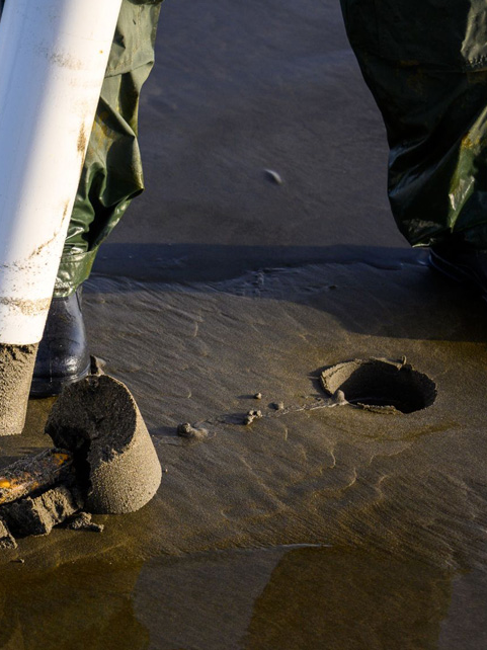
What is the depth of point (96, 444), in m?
3.621
